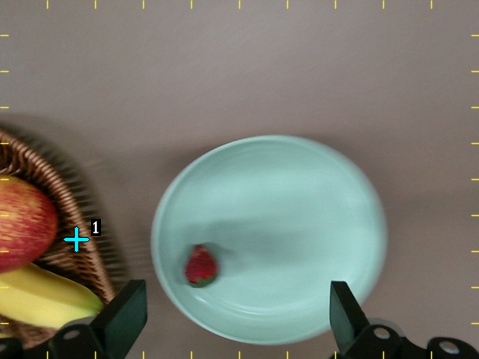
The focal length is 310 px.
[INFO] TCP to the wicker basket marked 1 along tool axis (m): 0.10
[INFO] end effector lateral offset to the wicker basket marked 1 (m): 0.15 to the left
